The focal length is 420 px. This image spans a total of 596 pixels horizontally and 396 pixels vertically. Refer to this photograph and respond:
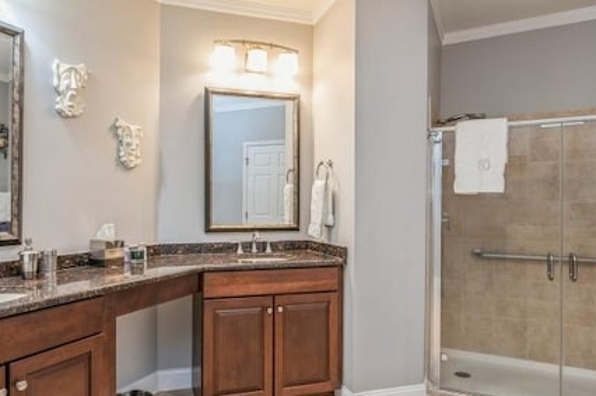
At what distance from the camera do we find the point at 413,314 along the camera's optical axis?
263 centimetres

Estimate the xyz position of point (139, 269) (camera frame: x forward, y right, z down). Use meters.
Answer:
(2.12, -0.83, 0.37)

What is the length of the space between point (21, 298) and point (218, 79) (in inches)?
74.9

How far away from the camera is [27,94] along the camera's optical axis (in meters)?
1.97

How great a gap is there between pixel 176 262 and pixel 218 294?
1.08 feet

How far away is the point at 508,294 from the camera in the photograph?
335 cm

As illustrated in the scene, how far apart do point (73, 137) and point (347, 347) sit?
6.45 feet

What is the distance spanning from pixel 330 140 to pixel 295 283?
96 cm

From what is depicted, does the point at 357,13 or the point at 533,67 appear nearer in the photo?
the point at 357,13

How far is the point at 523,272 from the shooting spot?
3.31 m

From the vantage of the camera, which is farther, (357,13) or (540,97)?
(540,97)

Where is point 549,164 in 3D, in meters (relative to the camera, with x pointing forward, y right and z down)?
(3.23, 1.82, -0.24)

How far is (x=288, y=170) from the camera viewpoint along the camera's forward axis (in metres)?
2.97

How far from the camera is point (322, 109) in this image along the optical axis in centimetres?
291

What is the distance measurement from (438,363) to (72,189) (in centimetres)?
252

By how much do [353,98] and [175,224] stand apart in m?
1.39

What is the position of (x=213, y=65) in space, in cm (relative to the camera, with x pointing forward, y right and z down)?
(286, -59, -90)

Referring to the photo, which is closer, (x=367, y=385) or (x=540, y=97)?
(x=367, y=385)

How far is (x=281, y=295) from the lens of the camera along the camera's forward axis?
7.98 feet

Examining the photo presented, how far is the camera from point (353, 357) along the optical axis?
97.9 inches

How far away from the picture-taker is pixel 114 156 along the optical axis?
243 cm
